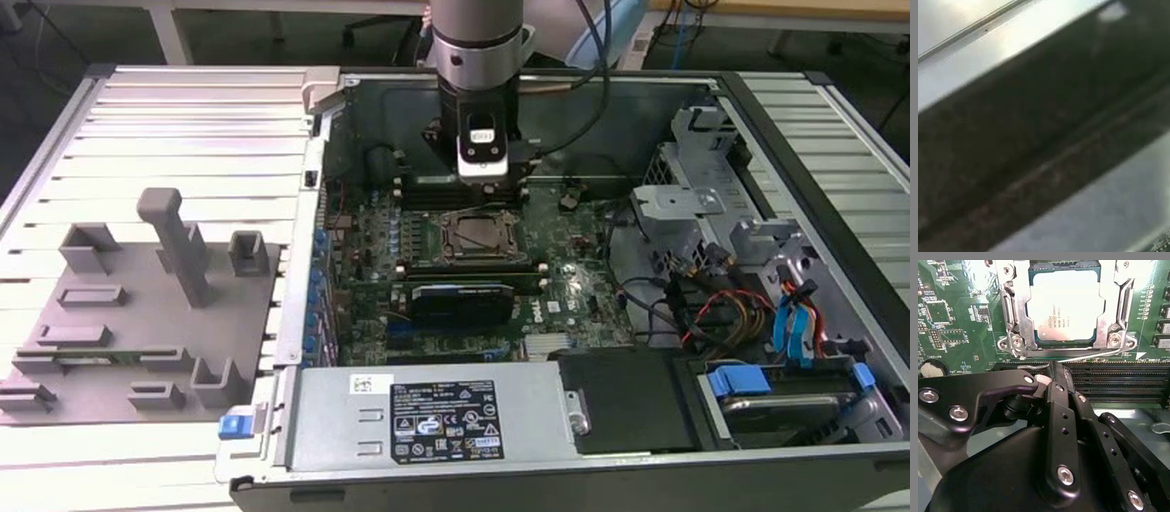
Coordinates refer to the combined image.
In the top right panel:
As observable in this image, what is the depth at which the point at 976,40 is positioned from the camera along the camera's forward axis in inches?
8.36

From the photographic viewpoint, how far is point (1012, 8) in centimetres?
22.1

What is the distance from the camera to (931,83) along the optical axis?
0.659ft

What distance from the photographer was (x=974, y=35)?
0.21m
